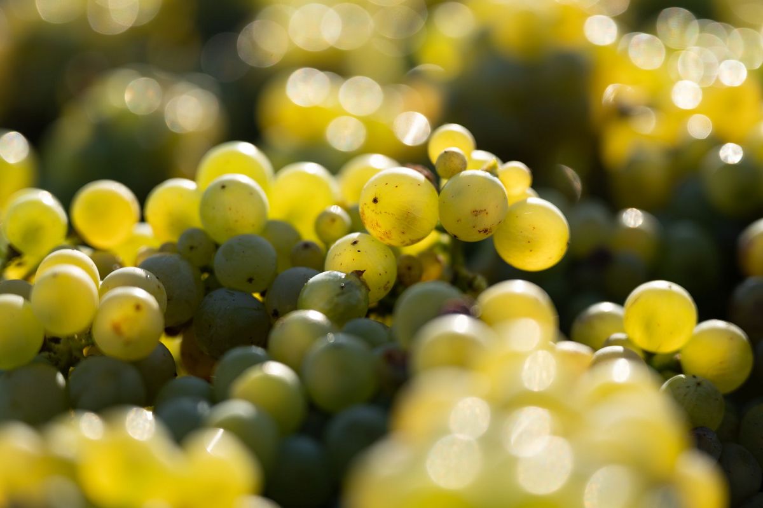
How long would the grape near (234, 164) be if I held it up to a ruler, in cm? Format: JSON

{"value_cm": 1.5}

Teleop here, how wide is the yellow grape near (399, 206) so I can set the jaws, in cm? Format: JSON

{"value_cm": 1.3}

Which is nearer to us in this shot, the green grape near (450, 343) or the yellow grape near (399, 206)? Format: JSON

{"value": "green grape"}

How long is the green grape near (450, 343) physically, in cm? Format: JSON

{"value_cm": 1.2}

